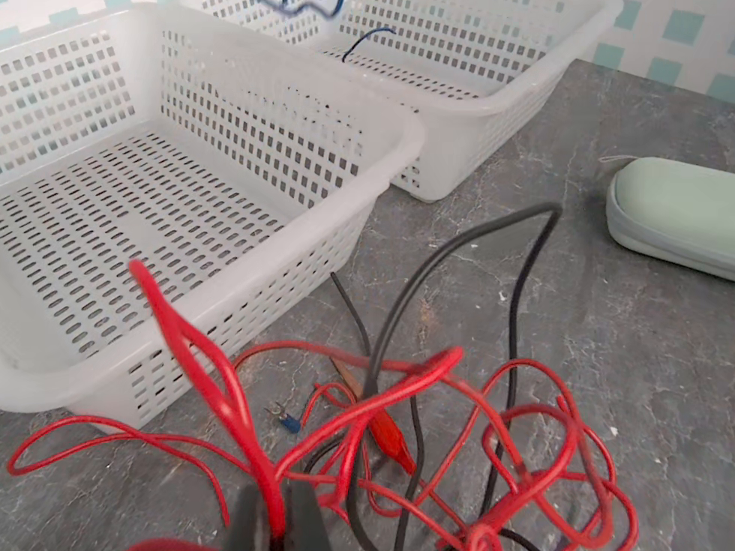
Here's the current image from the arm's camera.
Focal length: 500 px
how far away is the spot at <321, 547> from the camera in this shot 7.9 centimeters
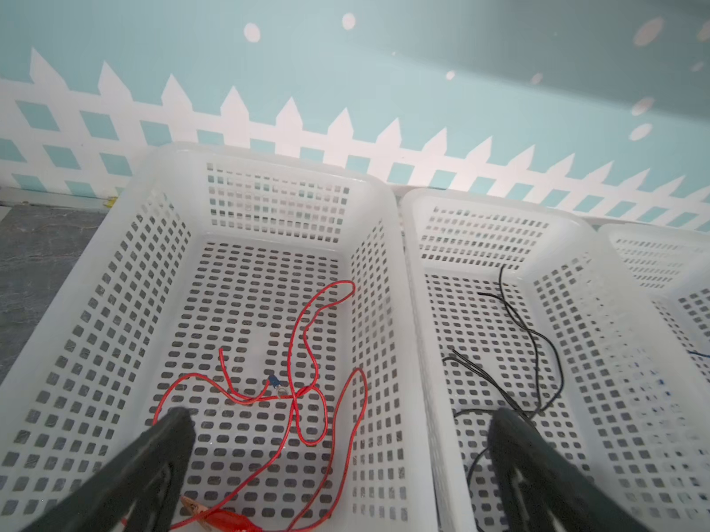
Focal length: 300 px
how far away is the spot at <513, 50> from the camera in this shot 29.5 centimeters
